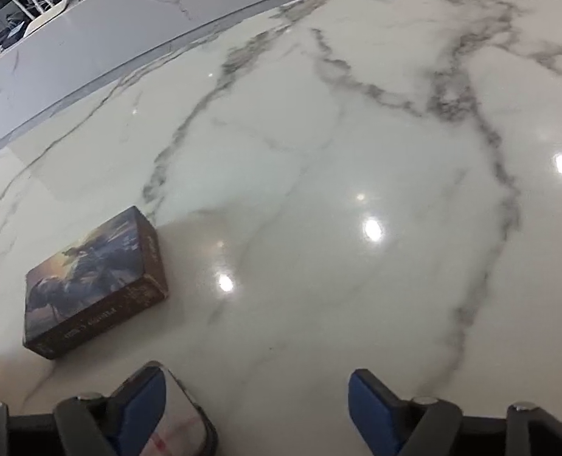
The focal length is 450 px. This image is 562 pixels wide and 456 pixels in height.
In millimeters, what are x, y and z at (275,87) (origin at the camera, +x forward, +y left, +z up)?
(319, 3, 102)

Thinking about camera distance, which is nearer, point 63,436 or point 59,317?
point 63,436

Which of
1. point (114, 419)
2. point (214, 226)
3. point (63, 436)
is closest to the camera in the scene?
point (63, 436)

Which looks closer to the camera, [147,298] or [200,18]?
[147,298]

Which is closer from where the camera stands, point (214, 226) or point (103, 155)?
point (214, 226)

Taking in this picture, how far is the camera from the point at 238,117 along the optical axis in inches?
12.31

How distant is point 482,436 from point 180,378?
14.9 cm

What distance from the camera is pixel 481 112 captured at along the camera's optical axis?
23.8 centimetres

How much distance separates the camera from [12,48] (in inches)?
55.05

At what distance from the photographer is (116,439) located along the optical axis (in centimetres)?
9.1

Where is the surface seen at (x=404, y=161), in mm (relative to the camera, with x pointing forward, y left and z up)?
(234, -65, 36)

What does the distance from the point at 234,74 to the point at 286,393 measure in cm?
26.3

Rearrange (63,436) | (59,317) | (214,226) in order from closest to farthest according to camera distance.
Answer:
(63,436) → (59,317) → (214,226)

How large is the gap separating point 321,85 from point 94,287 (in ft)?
0.642

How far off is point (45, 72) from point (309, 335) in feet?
5.636

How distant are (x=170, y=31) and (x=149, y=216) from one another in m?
1.445

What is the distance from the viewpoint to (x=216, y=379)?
19.3cm

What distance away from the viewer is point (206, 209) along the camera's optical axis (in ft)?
0.864

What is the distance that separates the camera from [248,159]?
0.914 feet

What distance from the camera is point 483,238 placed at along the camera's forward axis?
0.625 ft

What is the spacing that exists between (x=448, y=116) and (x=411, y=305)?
4.78 inches

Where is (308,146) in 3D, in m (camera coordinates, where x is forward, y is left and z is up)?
(0.267, -0.016, 0.048)

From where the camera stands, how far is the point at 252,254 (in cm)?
23.0
